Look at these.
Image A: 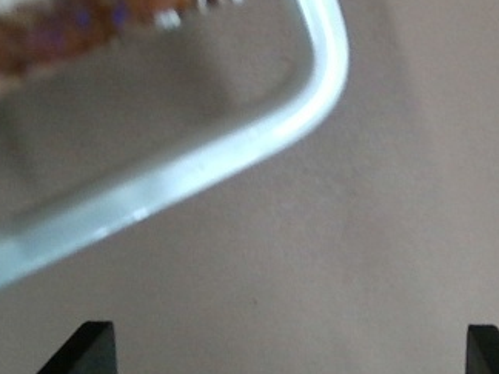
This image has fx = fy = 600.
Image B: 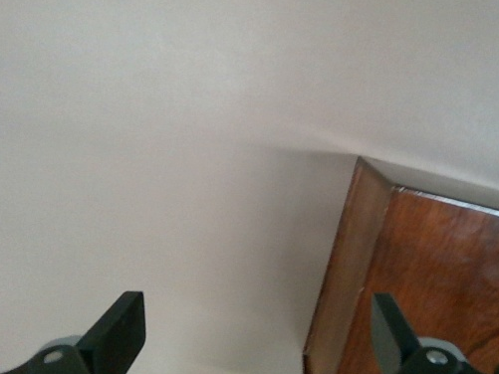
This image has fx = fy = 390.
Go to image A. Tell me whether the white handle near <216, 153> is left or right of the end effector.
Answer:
For the white handle near <216, 153>, it's left.
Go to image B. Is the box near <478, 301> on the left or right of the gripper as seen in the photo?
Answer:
Should be right.
